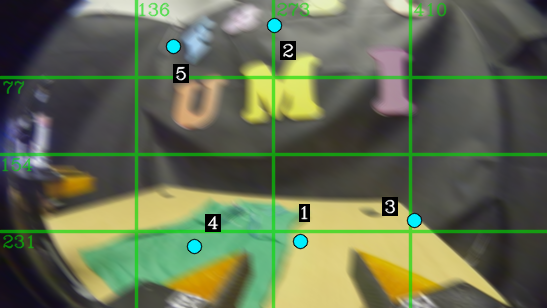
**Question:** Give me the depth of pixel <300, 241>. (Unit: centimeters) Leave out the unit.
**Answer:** 42.5

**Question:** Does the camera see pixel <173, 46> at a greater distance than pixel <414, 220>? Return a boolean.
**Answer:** true

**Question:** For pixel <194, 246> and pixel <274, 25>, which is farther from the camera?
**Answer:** pixel <274, 25>

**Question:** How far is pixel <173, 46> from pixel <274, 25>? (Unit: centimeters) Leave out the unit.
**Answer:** 80.4

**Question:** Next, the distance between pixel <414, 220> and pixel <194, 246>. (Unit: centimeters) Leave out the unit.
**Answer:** 59.5

